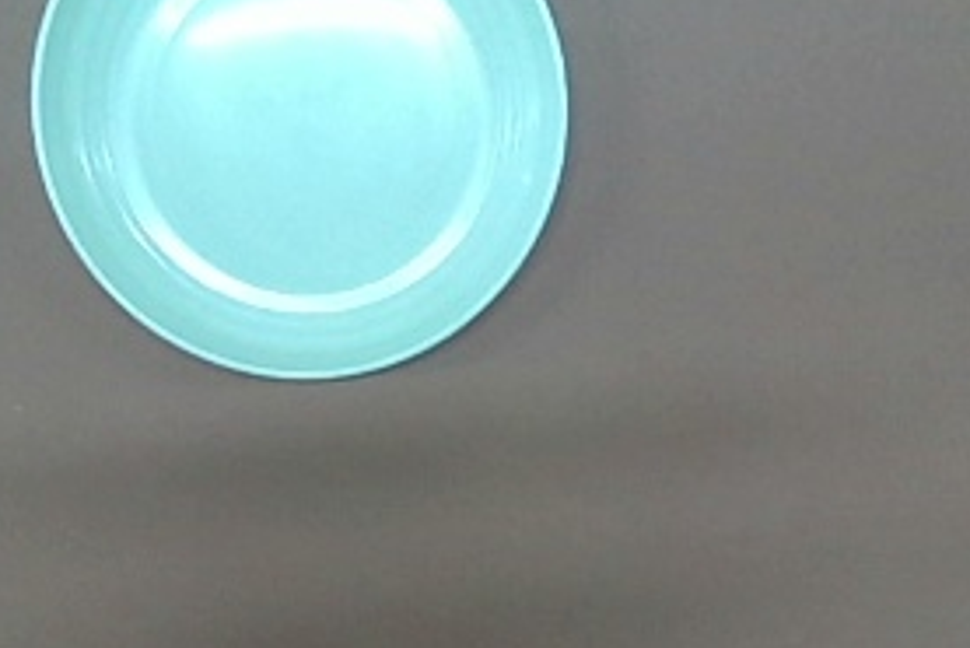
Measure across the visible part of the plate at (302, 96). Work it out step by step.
Physical span ≈ 19.6 cm
Edges: (33, 105), (565, 105)
Apparent span = 565 - 33 = 532 px
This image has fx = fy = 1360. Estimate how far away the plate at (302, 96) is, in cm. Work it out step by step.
Distance from the camera = focal length × physical span / apparent span = 1360 × 19.6 / 532 = 50.1 cm
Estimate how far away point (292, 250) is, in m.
0.529
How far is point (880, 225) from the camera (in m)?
0.545
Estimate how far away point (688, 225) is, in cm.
54.1
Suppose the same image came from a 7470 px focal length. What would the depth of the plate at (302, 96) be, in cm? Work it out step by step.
Distance from the camera = focal length × physical span / apparent span = 7470 × 19.6 / 532 = 275.2 cm
